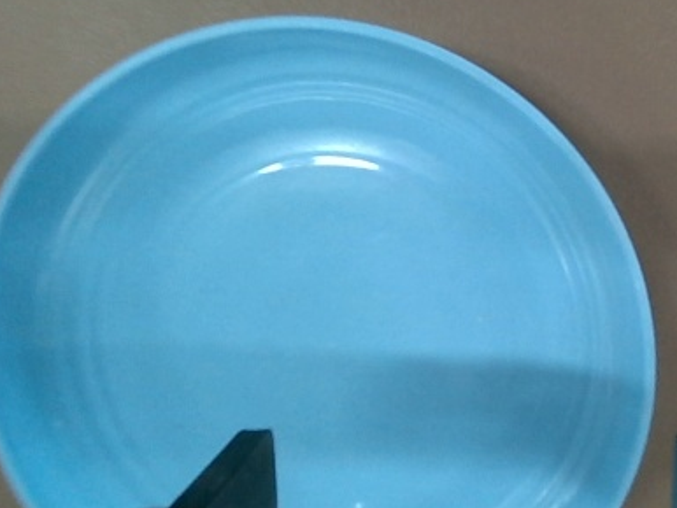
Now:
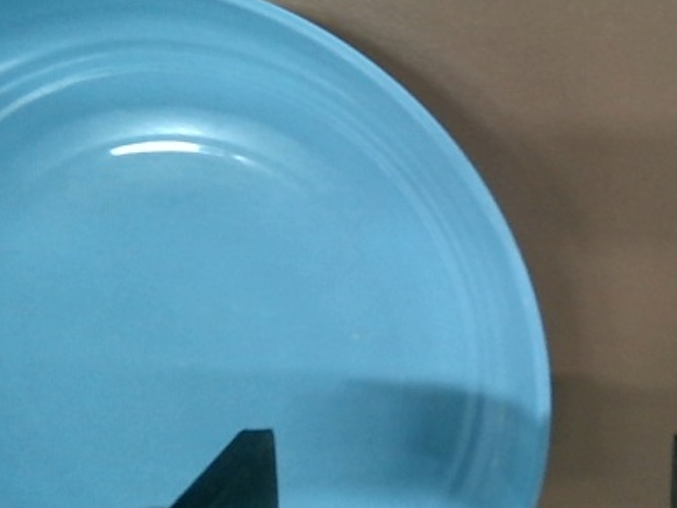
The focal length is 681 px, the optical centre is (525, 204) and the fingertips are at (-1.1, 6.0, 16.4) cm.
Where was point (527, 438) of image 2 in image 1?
[630, 407]
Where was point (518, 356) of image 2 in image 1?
[623, 336]
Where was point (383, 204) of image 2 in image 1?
[507, 207]
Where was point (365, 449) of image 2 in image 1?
[484, 418]
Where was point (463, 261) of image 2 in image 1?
[576, 256]
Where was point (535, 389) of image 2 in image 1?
[643, 364]
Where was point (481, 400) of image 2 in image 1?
[587, 374]
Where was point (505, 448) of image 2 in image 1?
[608, 416]
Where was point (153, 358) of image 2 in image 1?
[306, 340]
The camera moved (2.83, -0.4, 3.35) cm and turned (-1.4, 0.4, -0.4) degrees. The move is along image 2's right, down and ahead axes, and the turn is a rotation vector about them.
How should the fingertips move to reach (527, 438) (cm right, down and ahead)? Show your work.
Same point in image 1: (630, 407)
Lens distortion: small
Corrected for the turn = (630, 407) rotated by (1.4, -0.4, 0.4) degrees = (623, 390)
Shift in x = 623 - 527 = 96 px
Pixels from centre = 623 - 525 = 98 px
Depth = (focal length * move right - pixels from centre * move ahead) / shift = (681 * 2.83 - 98 * 3.35) / 96 = (1927.23 - 328.3) / 96 = 1598.93 / 96 = 16.7 cm
Right of the camera = (x - centre x) * depth / focal length = (527 - 525) * 16.7 / 681 = 0.0 cm
Down from the camera = (y - centre y) * depth / focal length = (438 - 204) * 16.7 / 681 = 5.7 cm
Offset = (right, down, depth) - fingertips = (0.0, 5.7, 16.7) - (-1.1, 6.0, 16.4) = (1.1, -0.3, 0.3) cm
Would closing now pinch that exact spot? yes
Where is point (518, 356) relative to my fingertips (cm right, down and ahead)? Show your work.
Same point in image 1: (623, 336)
Lens distortion: small
Corrected for the turn = (623, 336) rotated by (1.4, -0.4, 0.4) degrees = (617, 319)
Shift in x = 617 - 518 = 99 px
Pixels from centre = 617 - 525 = 92 px
Depth = (focal length * move right - pixels from centre * move ahead) / shift = (681 * 2.83 - 92 * 3.35) / 99 = (1927.23 - 308.2) / 99 = 1619.03 / 99 = 16.4 cm
Right of the camera = (x - centre x) * depth / focal length = (518 - 525) * 16.4 / 681 = -0.2 cm
Down from the camera = (y - centre y) * depth / focal length = (356 - 204) * 16.4 / 681 = 3.7 cm
Offset = (right, down, depth) - fingertips = (-0.2, 3.7, 16.4) - (-1.1, 6.0, 16.4) = (0.9, -2.3, 0.0) cm
Would closing now pinch that exact spot? no
